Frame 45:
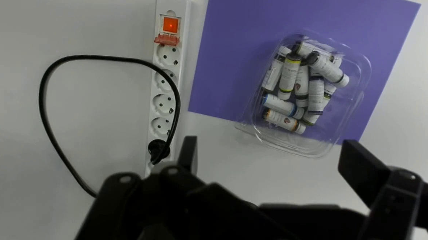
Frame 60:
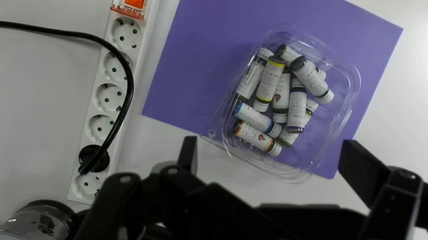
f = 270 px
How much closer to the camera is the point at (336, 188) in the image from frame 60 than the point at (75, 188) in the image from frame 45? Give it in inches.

4.5 in

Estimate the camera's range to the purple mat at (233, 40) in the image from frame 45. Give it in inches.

17.3 in

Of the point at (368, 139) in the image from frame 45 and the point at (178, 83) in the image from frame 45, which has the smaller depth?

The point at (178, 83) in the image from frame 45

